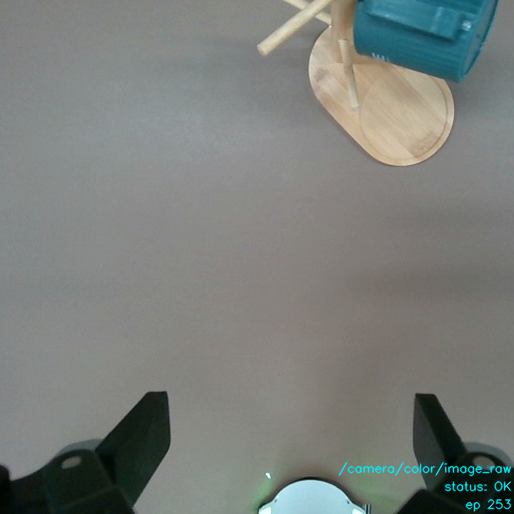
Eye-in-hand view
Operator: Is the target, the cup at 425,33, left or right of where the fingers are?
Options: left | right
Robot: right
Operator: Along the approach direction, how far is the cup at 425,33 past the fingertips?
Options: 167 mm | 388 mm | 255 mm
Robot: 167 mm
